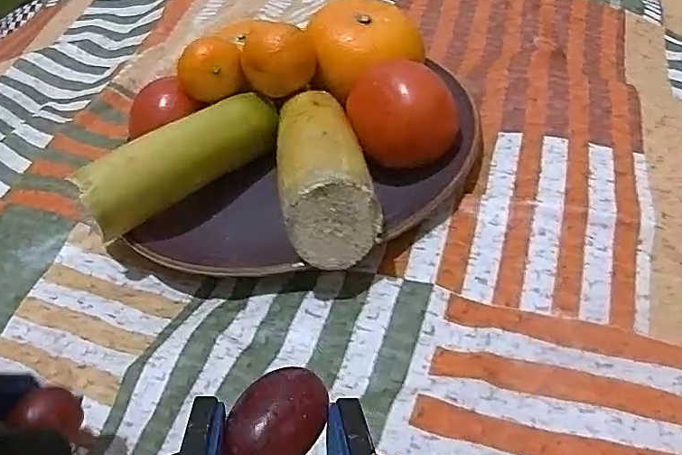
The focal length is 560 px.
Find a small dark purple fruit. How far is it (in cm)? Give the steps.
Location: (278, 419)
Endpoints: (244, 391), (306, 453)
Size in the image = sqrt((306 - 244)^2 + (453 - 391)^2) = 88 px
Physical size: about 1.8 cm
Distance = focal length * physical size / size in the image = 560 * 1.8 / 88 = 11.5 cm
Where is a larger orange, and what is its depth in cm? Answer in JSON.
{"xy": [354, 31], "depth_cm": 25.5}
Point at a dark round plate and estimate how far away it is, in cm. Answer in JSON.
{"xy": [228, 227], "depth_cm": 25.8}
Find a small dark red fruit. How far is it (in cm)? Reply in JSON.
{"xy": [52, 407], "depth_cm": 16.4}
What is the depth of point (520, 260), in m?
0.209
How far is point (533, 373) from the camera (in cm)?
17.9
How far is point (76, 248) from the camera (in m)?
0.273
